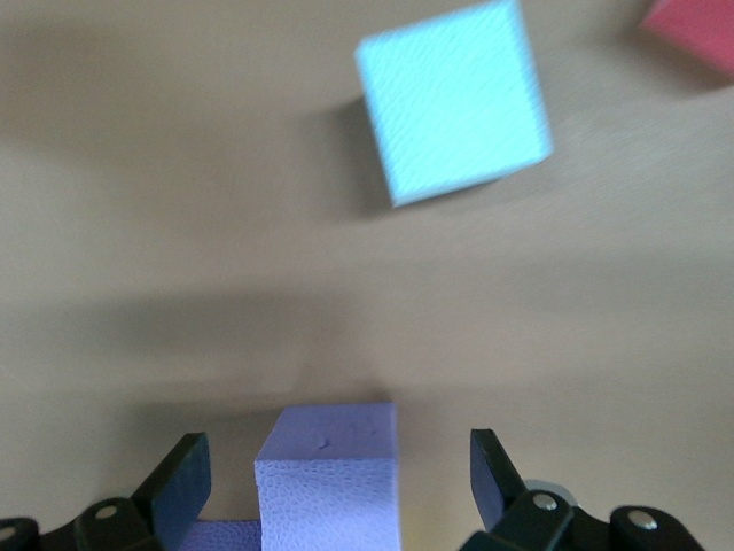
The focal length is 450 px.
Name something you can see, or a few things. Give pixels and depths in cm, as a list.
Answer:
- purple block (329, 476): 18.1 cm

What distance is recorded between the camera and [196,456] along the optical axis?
13.8cm

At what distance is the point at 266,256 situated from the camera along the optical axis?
23.4 cm

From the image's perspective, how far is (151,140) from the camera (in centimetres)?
23.1

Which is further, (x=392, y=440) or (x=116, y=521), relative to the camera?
(x=392, y=440)

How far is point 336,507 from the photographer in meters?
0.183

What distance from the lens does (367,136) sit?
225mm

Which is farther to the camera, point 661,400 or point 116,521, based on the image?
point 661,400

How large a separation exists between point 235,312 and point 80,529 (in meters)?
0.146

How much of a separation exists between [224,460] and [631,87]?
11.43 inches

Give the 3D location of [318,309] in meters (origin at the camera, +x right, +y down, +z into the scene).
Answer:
(-0.027, 0.017, 0.236)

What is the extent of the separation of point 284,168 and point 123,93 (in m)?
0.094

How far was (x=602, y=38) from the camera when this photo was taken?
21.7 centimetres

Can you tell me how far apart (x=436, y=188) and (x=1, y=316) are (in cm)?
24.7

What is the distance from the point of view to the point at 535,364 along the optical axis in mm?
234

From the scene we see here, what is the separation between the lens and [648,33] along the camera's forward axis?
21.6 centimetres

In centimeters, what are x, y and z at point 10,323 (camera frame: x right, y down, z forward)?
(-20.0, 2.5, 24.4)

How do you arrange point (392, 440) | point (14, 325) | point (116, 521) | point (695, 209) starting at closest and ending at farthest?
point (116, 521) < point (392, 440) < point (695, 209) < point (14, 325)
